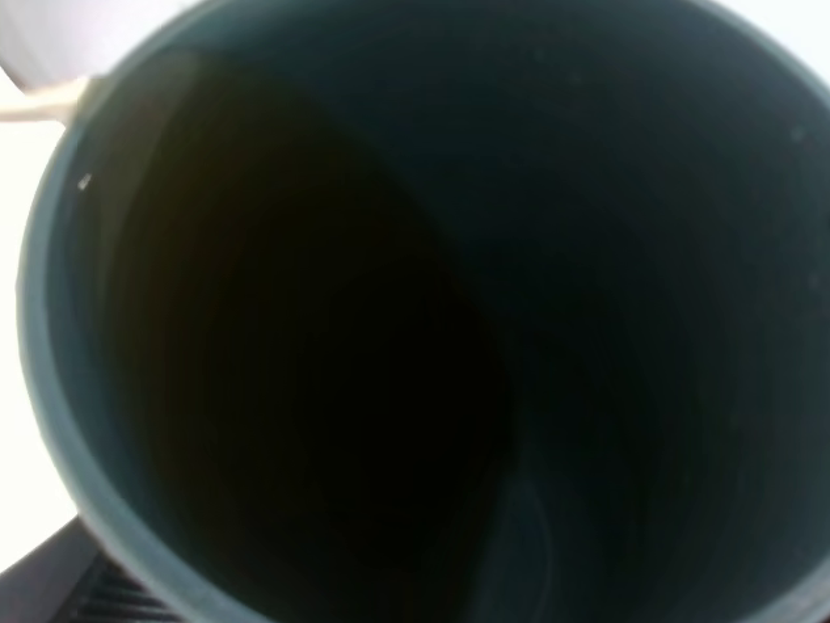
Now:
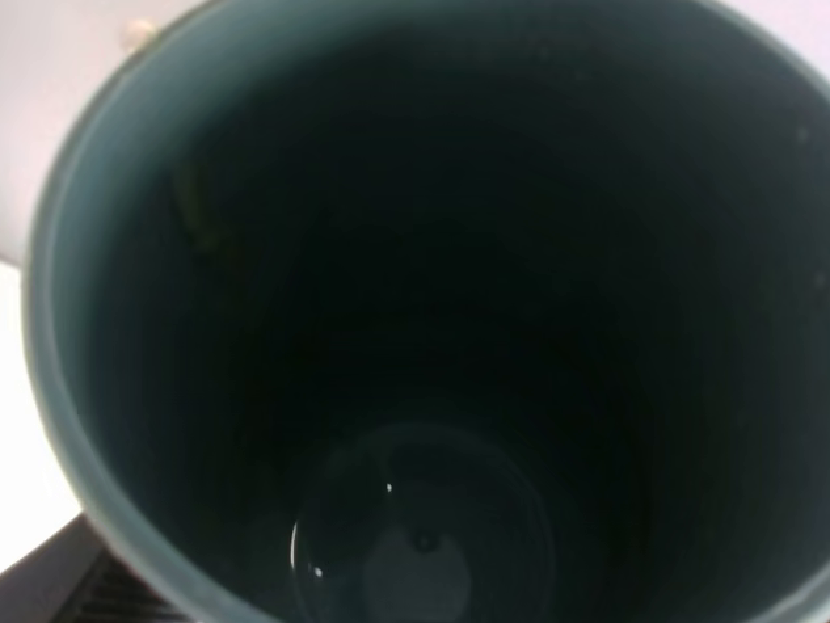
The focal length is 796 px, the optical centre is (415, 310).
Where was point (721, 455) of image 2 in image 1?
on the gripper
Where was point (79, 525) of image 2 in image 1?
on the gripper
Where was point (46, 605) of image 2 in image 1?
on the gripper
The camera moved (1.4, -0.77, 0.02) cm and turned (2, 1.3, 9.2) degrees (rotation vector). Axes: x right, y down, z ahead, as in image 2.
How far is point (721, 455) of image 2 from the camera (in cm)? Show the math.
Match in image 1: it moves with the camera, so can't triangulate
Estimated depth ≈ 10.9 cm
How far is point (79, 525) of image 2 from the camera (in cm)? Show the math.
Match in image 1: it moves with the camera, so can't triangulate
Estimated depth ≈ 9.2 cm
